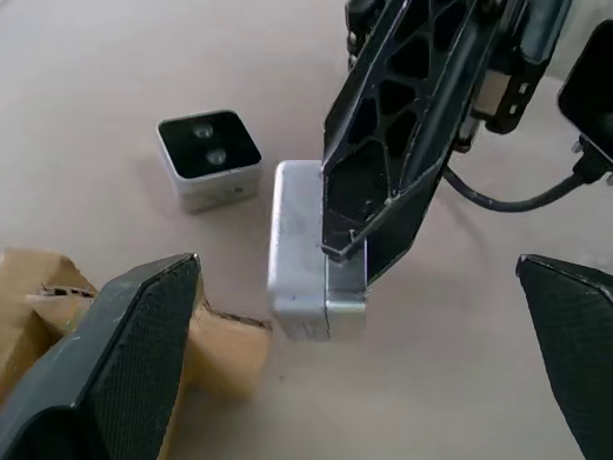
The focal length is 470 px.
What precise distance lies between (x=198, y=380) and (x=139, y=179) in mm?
105

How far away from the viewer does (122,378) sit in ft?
0.213

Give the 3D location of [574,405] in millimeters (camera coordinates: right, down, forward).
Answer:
(47, 31, 79)

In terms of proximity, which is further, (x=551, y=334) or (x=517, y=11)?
(x=517, y=11)

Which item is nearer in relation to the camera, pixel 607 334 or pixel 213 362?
pixel 607 334

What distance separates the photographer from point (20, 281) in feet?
0.467

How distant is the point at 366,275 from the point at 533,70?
0.075 m

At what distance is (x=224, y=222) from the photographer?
21.5 centimetres

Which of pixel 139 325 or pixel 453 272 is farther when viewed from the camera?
pixel 453 272

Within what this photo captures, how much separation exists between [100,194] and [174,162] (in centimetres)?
3.8

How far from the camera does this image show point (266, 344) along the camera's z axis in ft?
0.452

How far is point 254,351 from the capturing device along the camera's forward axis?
0.140 m

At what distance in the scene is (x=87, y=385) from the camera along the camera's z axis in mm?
57

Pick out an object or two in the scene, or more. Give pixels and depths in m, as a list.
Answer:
- cardboard divider tray (11, 307): 0.137 m

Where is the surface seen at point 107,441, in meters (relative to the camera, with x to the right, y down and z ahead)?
(-0.026, 0.028, 0.061)

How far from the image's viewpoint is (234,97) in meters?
0.259

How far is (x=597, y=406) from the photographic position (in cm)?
7.2

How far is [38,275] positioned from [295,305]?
0.293ft
